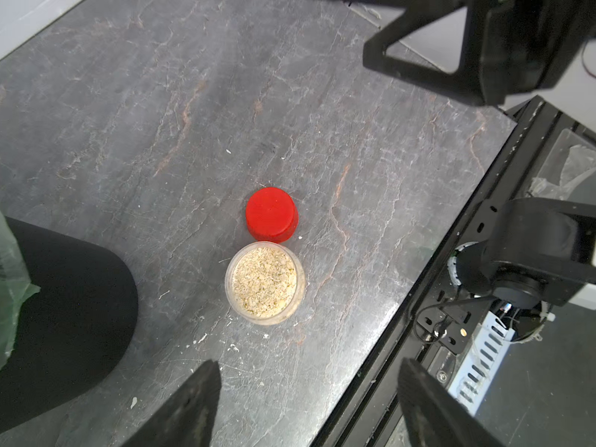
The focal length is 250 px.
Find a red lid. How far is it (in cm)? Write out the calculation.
Pixel: (271, 213)
Edges: (246, 214), (298, 214)
Apparent size = 298 - 246 = 52 px
True size ≈ 6.8 cm
Distance from the camera = focal length * true size / apparent size = 250 * 6.8 / 52 = 32.7 cm
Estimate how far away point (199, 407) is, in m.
0.077
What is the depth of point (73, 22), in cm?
42.5
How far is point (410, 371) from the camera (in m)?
0.084
